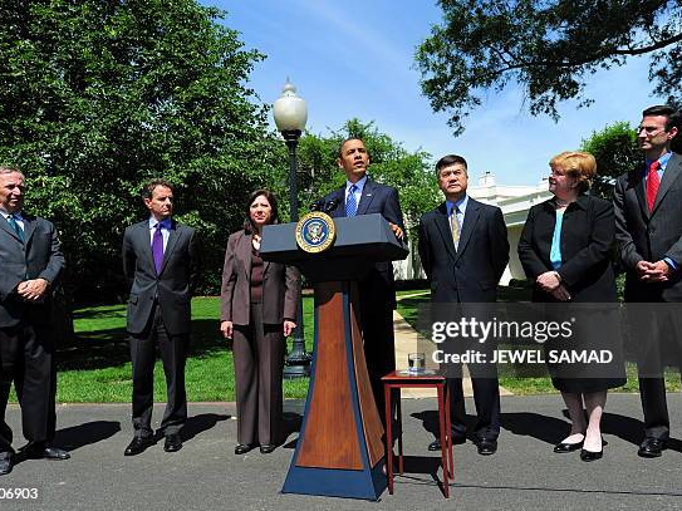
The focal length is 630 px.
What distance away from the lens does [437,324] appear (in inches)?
197

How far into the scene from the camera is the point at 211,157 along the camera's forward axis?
11.9 metres

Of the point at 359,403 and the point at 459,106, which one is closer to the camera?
the point at 359,403

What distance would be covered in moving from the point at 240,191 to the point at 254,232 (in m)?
7.56

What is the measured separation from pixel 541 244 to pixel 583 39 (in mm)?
11262

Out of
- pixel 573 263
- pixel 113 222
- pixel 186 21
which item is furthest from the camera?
pixel 186 21

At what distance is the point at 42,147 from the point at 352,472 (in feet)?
29.2

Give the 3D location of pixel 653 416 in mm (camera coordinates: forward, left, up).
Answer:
(4783, -2380, -1224)

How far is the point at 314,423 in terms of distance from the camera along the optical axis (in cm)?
403

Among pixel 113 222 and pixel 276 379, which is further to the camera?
pixel 113 222

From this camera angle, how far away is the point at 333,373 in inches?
158

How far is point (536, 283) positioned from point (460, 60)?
13.2 m

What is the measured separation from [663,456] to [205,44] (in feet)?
37.6

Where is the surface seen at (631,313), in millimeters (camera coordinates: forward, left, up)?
(4905, -2264, -451)

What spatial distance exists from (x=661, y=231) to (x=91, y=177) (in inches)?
362

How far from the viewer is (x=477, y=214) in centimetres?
507

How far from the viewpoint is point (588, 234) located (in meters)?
4.83

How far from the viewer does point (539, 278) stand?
487cm

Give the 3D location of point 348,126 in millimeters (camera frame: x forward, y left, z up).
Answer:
(50247, -603, 10286)

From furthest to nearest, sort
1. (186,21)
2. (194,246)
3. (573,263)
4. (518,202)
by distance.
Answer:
(518,202), (186,21), (194,246), (573,263)

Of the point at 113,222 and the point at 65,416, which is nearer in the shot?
the point at 65,416

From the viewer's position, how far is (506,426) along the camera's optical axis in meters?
5.81

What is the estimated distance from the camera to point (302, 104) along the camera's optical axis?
30.5 feet
